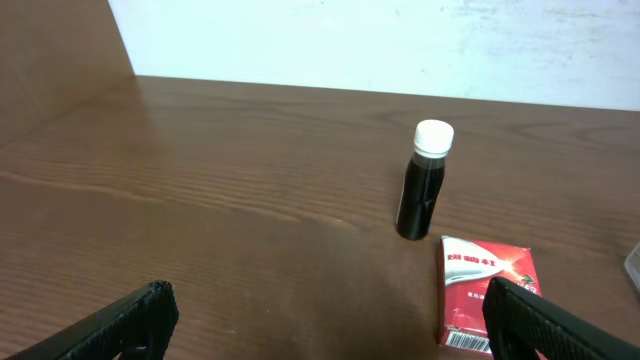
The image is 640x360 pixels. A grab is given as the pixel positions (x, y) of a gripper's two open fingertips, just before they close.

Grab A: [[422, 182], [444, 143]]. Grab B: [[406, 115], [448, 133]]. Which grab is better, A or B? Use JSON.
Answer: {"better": "A", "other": "misses"}

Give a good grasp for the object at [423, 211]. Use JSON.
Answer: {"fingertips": [[398, 154], [459, 166]]}

